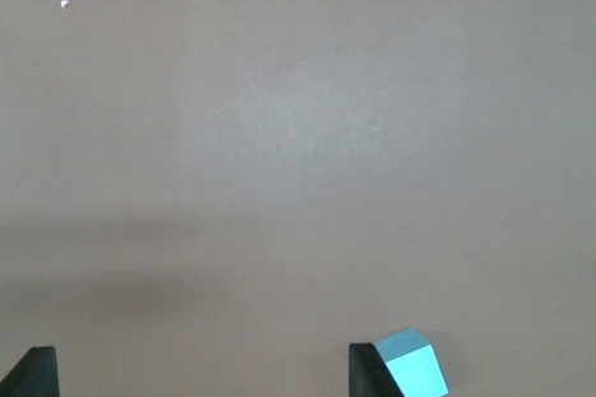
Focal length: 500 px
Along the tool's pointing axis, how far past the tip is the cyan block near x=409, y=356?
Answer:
roughly 13.9 in
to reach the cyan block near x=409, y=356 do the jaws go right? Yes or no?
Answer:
yes
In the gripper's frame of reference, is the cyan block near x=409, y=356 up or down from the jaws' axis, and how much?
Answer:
down: 7.4 in
